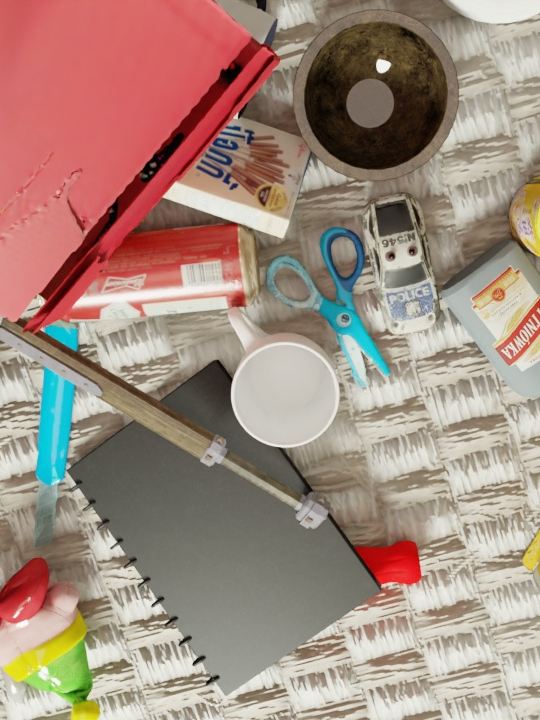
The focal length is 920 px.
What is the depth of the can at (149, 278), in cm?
72.1
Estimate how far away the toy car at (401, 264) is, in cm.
72.8
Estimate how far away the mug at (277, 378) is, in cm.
72.1
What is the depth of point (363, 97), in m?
0.669
